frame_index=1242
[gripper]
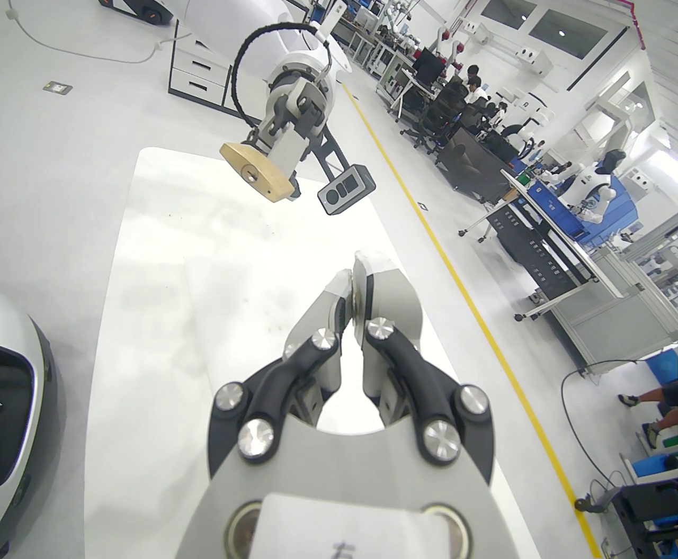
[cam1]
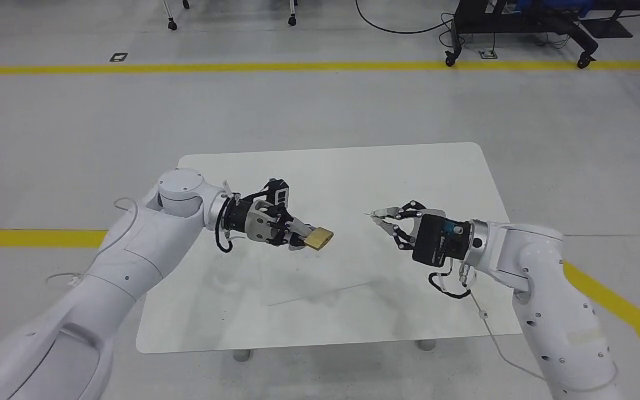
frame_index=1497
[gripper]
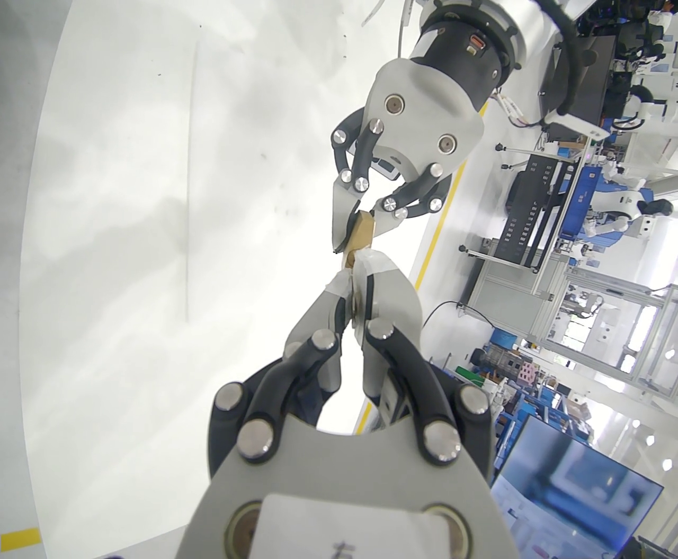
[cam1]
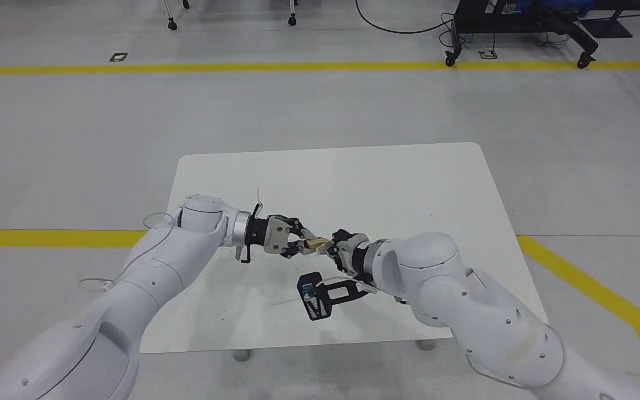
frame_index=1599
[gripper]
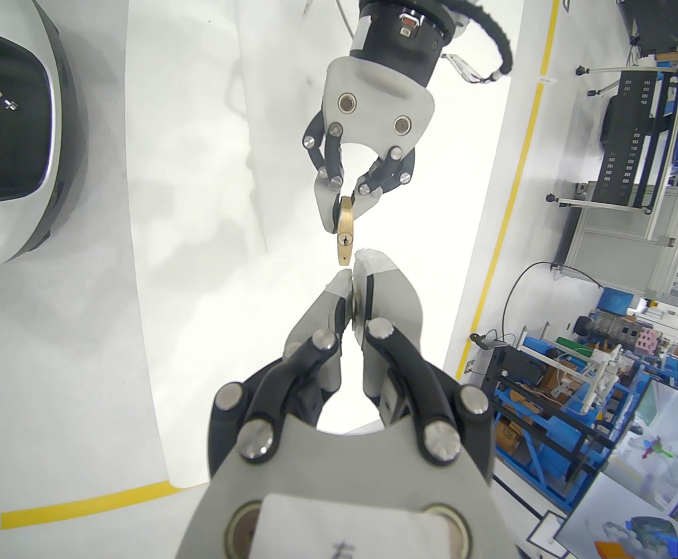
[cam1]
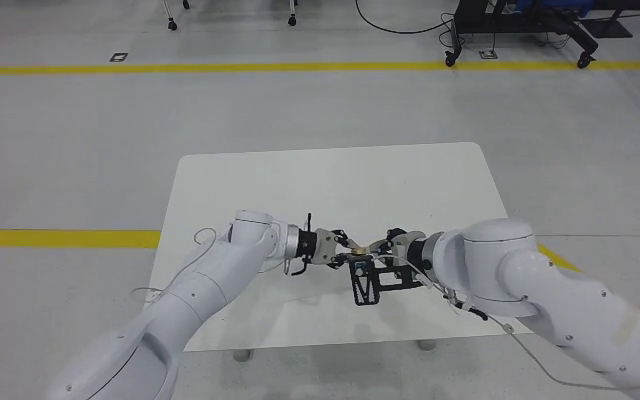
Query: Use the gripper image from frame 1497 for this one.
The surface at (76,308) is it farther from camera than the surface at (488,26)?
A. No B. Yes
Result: B
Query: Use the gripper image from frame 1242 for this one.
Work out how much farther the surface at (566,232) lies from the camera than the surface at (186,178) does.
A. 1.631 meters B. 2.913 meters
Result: A
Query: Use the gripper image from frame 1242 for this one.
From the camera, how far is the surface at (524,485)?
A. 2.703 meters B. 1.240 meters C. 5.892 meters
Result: B
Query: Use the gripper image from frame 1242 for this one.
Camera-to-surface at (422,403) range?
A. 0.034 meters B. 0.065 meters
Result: B
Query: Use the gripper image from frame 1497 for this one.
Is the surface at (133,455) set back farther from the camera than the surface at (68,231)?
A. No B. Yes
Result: B
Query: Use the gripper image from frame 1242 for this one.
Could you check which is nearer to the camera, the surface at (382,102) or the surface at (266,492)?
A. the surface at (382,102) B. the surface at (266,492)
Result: B
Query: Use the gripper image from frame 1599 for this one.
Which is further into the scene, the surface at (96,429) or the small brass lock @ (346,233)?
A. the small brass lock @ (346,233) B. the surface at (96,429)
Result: B
